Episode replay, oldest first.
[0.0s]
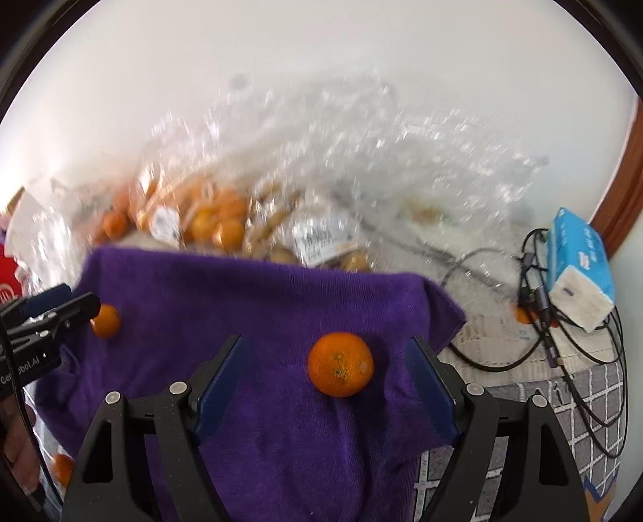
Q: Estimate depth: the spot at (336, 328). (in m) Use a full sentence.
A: The spot at (336, 328) is at a depth of 0.173 m.
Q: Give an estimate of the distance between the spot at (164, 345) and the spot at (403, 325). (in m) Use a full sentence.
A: The spot at (164, 345) and the spot at (403, 325) are 0.184 m apart.
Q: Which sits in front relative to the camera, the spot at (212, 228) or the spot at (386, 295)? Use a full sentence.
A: Of the spot at (212, 228) and the spot at (386, 295), the shallower in depth is the spot at (386, 295).
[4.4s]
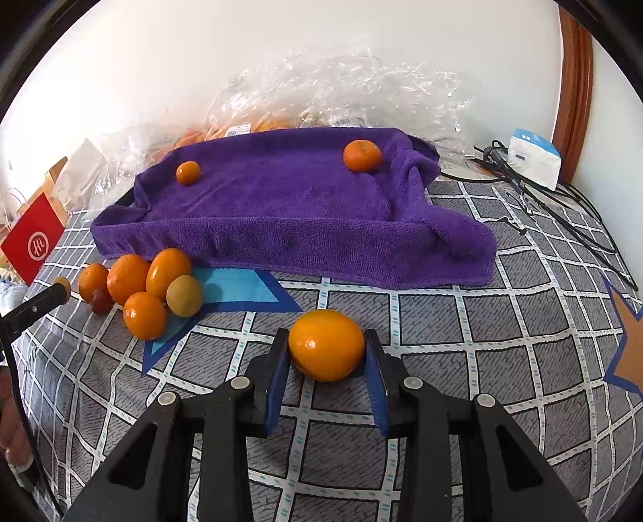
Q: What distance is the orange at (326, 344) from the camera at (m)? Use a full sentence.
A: Measured from the camera, the orange at (326, 344) is 0.098 m away.
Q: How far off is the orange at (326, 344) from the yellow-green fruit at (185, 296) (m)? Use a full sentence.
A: The 3D distance between the yellow-green fruit at (185, 296) and the orange at (326, 344) comes to 0.096 m.
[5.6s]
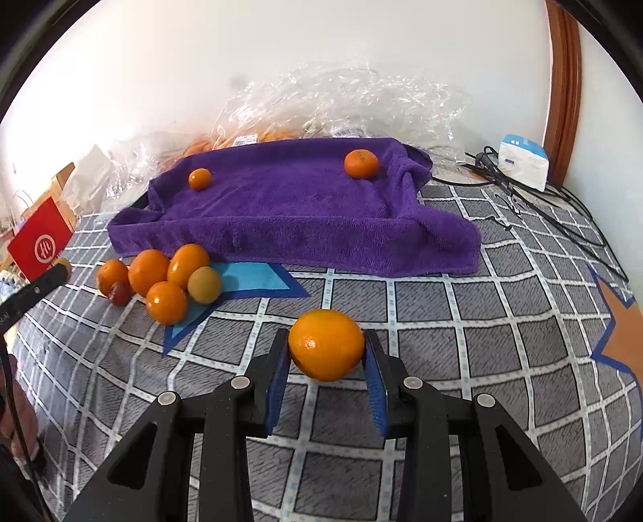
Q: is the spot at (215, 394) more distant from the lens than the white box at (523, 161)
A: no
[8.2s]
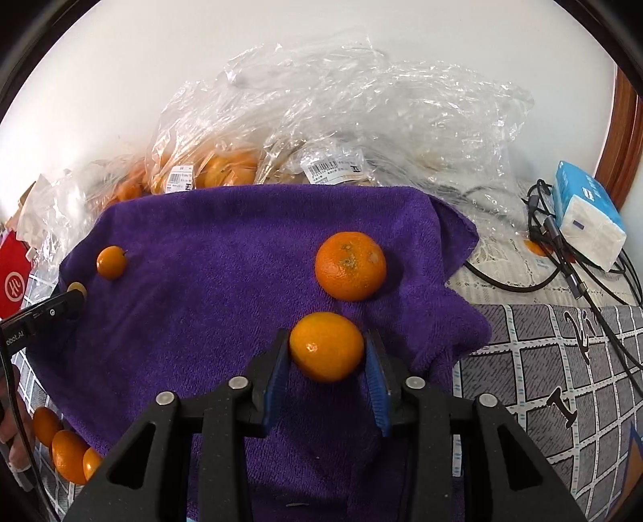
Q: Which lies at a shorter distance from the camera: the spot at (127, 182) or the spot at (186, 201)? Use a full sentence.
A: For the spot at (127, 182) versus the spot at (186, 201), closer to the camera is the spot at (186, 201).
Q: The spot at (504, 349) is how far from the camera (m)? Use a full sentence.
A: The spot at (504, 349) has a depth from the camera of 0.115 m.
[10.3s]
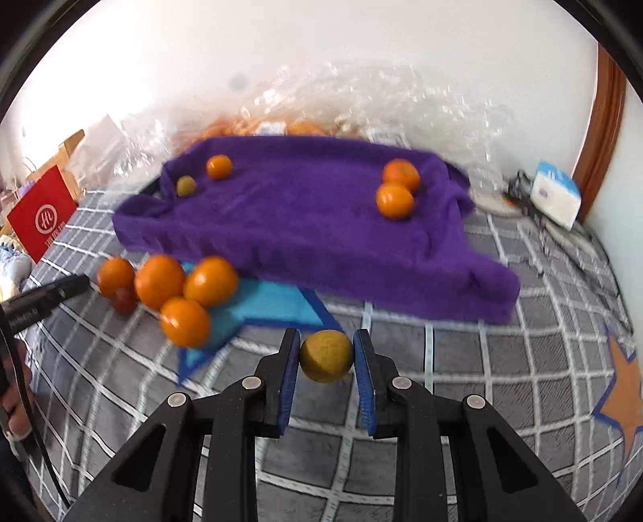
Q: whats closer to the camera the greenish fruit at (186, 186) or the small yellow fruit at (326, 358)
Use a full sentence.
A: In the comparison between the greenish fruit at (186, 186) and the small yellow fruit at (326, 358), the closer to the camera is the small yellow fruit.
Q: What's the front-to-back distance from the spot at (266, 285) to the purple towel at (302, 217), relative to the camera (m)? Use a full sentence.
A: The extra depth of the purple towel at (302, 217) over the spot at (266, 285) is 0.046 m.
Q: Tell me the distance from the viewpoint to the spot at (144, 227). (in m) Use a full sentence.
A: The photo places the spot at (144, 227) at a depth of 0.172 m.
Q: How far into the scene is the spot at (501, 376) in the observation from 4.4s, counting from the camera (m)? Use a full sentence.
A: In camera coordinates, the spot at (501, 376) in the observation from 4.4s has a depth of 0.100 m.
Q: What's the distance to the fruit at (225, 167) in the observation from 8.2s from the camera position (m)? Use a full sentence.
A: The distance from the camera to the fruit at (225, 167) in the observation from 8.2s is 0.230 m.
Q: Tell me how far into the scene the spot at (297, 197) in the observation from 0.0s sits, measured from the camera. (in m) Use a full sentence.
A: The spot at (297, 197) in the observation from 0.0s appears at a camera distance of 0.206 m.
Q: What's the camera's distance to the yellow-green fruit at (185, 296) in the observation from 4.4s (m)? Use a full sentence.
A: From the lens, the yellow-green fruit at (185, 296) in the observation from 4.4s is about 0.135 m away.
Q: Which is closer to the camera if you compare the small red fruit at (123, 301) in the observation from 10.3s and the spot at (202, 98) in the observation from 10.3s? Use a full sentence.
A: Looking at the small red fruit at (123, 301) in the observation from 10.3s and the spot at (202, 98) in the observation from 10.3s, what sits nearer the lens is the small red fruit at (123, 301) in the observation from 10.3s.
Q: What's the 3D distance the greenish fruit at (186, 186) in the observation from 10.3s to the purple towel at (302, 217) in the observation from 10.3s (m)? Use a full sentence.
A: The Euclidean distance from the greenish fruit at (186, 186) in the observation from 10.3s to the purple towel at (302, 217) in the observation from 10.3s measures 0.149 m.
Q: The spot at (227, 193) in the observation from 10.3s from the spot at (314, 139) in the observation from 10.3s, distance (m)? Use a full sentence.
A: Between the spot at (227, 193) in the observation from 10.3s and the spot at (314, 139) in the observation from 10.3s, the distance is 0.132 m.
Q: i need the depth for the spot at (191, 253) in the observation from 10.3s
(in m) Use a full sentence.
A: The spot at (191, 253) in the observation from 10.3s lies at roughly 0.176 m from the camera.
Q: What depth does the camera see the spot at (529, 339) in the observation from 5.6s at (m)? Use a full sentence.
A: The camera depth at the spot at (529, 339) in the observation from 5.6s is 0.117 m.
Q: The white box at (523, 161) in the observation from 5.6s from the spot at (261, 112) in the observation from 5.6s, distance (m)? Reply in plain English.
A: Straight-line distance, the white box at (523, 161) in the observation from 5.6s to the spot at (261, 112) in the observation from 5.6s: 0.452 m.
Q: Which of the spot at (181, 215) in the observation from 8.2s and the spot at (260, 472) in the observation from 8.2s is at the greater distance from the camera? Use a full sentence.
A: When the spot at (181, 215) in the observation from 8.2s and the spot at (260, 472) in the observation from 8.2s are compared by camera distance, the farther is the spot at (181, 215) in the observation from 8.2s.
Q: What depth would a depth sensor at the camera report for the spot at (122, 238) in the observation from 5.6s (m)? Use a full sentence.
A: The distance between the lens and the spot at (122, 238) in the observation from 5.6s is 0.201 m.
